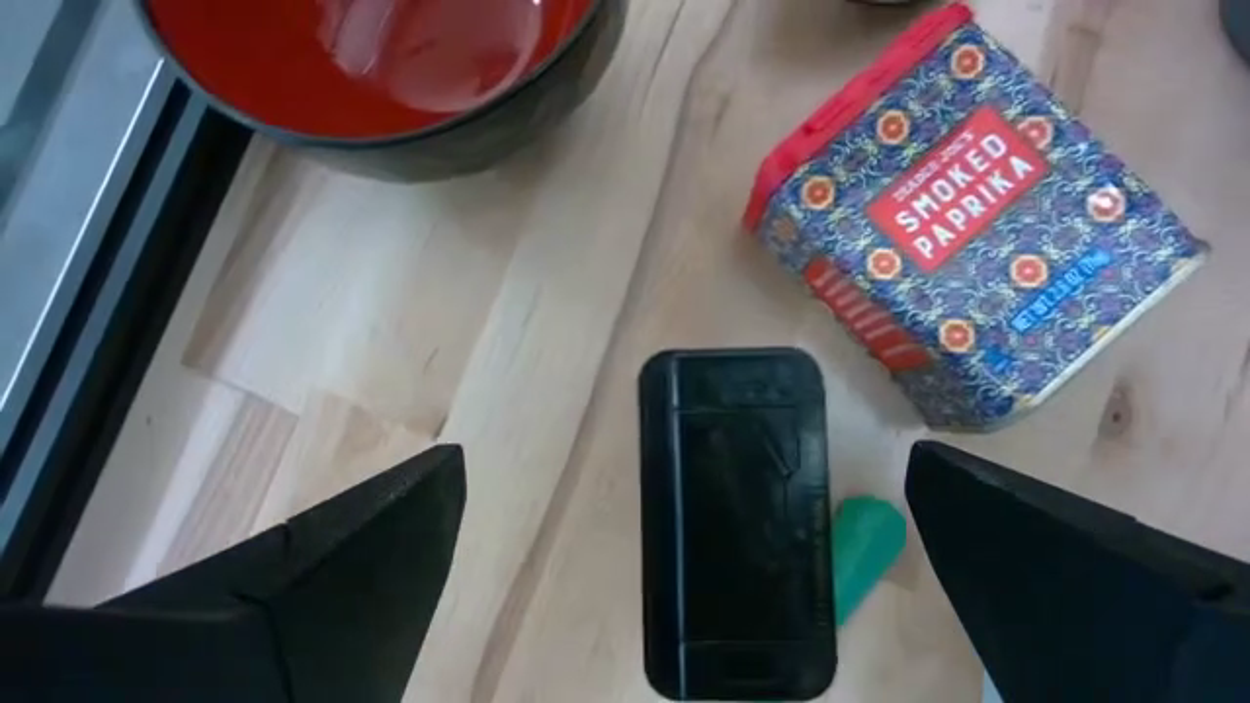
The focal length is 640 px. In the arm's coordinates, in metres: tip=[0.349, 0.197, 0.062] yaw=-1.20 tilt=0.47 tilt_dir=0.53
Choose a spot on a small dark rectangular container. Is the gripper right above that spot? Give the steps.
Small dark rectangular container: pixel (733, 516)
Where the gripper would land: (689, 468)
Offset right in the picture ~ 0.007 m
Offset up in the picture ~ -0.007 m
Picture right, in the arm's axes = (cos(yaw), sin(yaw)) = (cos(-1.20), sin(-1.20)) = (0.362, -0.932)
Picture up, in the arm's axes = (-sin(yaw), cos(yaw)) = (0.932, 0.362)
Move = offset right * picture right + offset up * picture up = 0.007 * (0.362, -0.932) + (-0.007) * (0.932, 0.362) = (-0.004, -0.009) m
New position = tip + move = (0.349, 0.197) + (-0.004, -0.009) = (0.345, 0.188) m
Length of the move = sqrt((-0.004)**2 + (-0.009)**2) = 0.010 m
Lined up (within 0.02 m)? 0.010 < 0.02, so yes
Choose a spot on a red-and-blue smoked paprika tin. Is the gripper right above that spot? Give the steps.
Red-and-blue smoked paprika tin: pixel (977, 217)
Where the gripper would land: (689, 468)
Offset right in the picture ~ 0.065 m
Offset up in the picture ~ 0.054 m
Picture right, in the arm's axes = (cos(yaw), sin(yaw)) = (cos(-1.20), sin(-1.20)) = (0.362, -0.932)
Picture up, in the arm's axes = (-sin(yaw), cos(yaw)) = (0.932, 0.362)
Move = offset right * picture right + offset up * picture up = 0.065 * (0.362, -0.932) + 0.054 * (0.932, 0.362) = (0.074, -0.041) m
New position = tip + move = (0.349, 0.197) + (0.074, -0.041) = (0.423, 0.156) m
Length of the move = sqrt(0.074**2 + (-0.041)**2) = 0.085 m
Lined up (within 0.02 m)? 0.085 >= 0.02, so no
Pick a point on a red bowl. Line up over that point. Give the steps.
Red bowl: pixel (374, 61)
Where the gripper would land: (689, 468)
Offset right in the picture ~ -0.080 m
Offset up in the picture ~ 0.102 m
Picture right, in the arm's axes = (cos(yaw), sin(yaw)) = (cos(-1.20), sin(-1.20)) = (0.362, -0.932)
Picture up, in the arm's axes = (-sin(yaw), cos(yaw)) = (0.932, 0.362)
Move = offset right * picture right + offset up * picture up = -0.080 * (0.362, -0.932) + 0.102 * (0.932, 0.362) = (0.066, 0.111) m
New position = tip + move = (0.349, 0.197) + (0.066, 0.111) = (0.415, 0.308) m
Length of the move = sqrt(0.066**2 + 0.111**2) = 0.129 m
Lined up to begin with (within 0.02 m)? 0.129 >= 0.02, so no
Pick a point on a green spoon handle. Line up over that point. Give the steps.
Green spoon handle: pixel (870, 547)
Where the gripper would land: (689, 468)
Offset right in the picture ~ 0.050 m
Offset up in the picture ~ -0.026 m
Picture right, in the arm's axes = (cos(yaw), sin(yaw)) = (cos(-1.20), sin(-1.20)) = (0.362, -0.932)
Picture up, in the arm's axes = (-sin(yaw), cos(yaw)) = (0.932, 0.362)
Move = offset right * picture right + offset up * picture up = 0.050 * (0.362, -0.932) + (-0.026) * (0.932, 0.362) = (-0.006, -0.056) m
New position = tip + move = (0.349, 0.197) + (-0.006, -0.056) = (0.343, 0.141) m
Length of the move = sqrt((-0.006)**2 + (-0.056)**2) = 0.056 m
Lined up to begin with (within 0.02 m)? 0.056 >= 0.02, so no
